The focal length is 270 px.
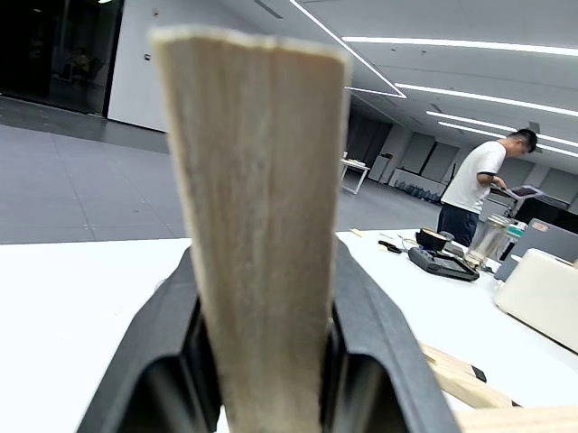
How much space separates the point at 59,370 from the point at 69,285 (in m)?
0.12

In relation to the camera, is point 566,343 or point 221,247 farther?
point 566,343

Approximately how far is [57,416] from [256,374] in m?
0.23

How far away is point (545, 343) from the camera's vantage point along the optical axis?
23.98 inches

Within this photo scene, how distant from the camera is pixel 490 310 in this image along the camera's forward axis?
0.69 meters

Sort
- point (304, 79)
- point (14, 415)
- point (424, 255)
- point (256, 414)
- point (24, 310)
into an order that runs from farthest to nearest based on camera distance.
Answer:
point (424, 255), point (24, 310), point (14, 415), point (256, 414), point (304, 79)

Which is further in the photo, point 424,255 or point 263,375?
point 424,255

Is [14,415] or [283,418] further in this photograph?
[14,415]

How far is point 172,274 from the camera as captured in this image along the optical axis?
0.07 m

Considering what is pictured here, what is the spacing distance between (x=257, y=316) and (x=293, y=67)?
4.7cm

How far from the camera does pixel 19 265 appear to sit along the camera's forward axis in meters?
0.31

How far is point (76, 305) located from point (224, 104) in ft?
1.11

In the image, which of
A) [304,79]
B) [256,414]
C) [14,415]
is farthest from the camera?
[14,415]

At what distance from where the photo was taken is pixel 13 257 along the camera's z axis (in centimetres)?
31.5

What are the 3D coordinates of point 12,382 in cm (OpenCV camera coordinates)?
(-20.6, 11.8, 20.1)

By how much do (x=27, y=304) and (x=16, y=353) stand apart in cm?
6.3

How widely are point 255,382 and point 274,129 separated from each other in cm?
5.6

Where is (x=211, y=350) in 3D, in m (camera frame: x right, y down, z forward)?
(-0.016, 0.028, 0.061)

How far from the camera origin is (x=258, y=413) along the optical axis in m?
0.07

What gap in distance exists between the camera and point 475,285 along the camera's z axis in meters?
0.84

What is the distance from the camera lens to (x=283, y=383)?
2.50 inches

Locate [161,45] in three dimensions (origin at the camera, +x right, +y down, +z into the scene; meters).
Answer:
(-0.018, -0.027, 0.041)

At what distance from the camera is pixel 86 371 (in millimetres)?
231
